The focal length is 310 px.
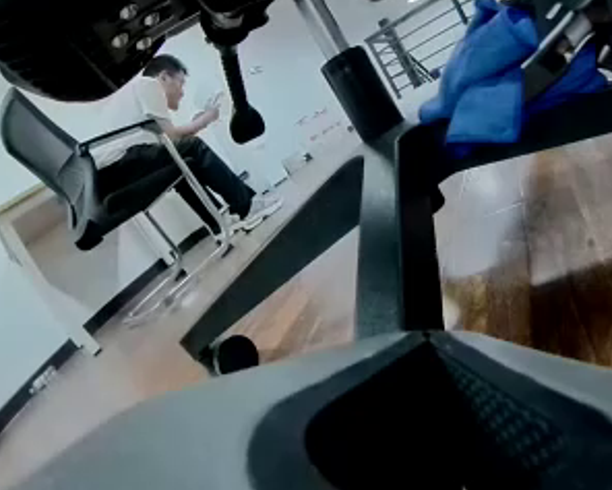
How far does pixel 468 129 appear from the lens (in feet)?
0.592

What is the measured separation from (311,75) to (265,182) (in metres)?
1.489

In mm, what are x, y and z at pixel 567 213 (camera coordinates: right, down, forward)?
(265, -24, 248)

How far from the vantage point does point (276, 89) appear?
3.419m

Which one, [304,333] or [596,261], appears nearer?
[596,261]

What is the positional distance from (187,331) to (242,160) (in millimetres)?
2984

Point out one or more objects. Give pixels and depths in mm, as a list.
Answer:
- cloth (493, 79): 158 mm

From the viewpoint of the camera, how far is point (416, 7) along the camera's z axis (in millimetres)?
2783

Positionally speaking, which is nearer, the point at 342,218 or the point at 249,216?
the point at 342,218

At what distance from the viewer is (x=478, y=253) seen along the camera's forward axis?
1.027 ft

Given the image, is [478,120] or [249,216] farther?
[249,216]

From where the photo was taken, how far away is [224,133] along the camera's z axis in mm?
3116

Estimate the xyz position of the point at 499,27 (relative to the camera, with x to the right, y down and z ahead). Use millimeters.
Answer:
(107, -132, 135)

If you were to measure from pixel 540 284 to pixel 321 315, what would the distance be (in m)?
0.290

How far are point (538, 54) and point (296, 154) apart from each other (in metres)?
3.539

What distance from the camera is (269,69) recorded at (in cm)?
337.9

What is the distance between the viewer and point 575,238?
21.9 cm

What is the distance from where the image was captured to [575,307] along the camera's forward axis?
0.582 ft
